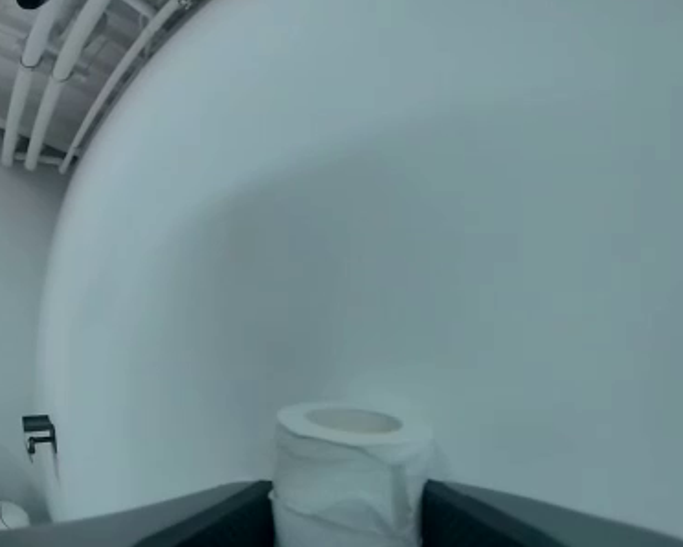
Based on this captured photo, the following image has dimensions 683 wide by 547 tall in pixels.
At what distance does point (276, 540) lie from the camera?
67mm

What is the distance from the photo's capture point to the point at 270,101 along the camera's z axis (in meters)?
0.24

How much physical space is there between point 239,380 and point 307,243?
0.317 ft

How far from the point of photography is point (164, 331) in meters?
0.23

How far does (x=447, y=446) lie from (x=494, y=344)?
0.05 meters

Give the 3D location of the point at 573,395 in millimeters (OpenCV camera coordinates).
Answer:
(88, 40, 78)

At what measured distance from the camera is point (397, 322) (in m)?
0.12

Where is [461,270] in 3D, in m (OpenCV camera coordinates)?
(0.052, -0.003, 0.116)

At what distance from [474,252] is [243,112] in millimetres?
256

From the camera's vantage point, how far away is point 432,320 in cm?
11.5

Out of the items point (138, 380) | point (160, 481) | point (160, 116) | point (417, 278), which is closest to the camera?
point (417, 278)

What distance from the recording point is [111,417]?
0.26 metres

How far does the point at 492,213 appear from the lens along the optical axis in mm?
117

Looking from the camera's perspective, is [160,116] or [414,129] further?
[160,116]

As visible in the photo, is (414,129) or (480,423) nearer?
(480,423)

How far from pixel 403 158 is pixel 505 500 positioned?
0.513 ft

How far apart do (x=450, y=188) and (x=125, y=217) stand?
457 mm

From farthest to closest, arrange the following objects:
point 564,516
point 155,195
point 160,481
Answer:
point 155,195, point 160,481, point 564,516

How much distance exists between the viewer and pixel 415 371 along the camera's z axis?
11.1 cm

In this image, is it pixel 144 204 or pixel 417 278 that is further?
pixel 144 204

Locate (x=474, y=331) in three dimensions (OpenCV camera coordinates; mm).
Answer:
(55, 22, 105)

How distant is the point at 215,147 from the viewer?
0.27 m

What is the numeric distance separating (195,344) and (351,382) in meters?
0.14
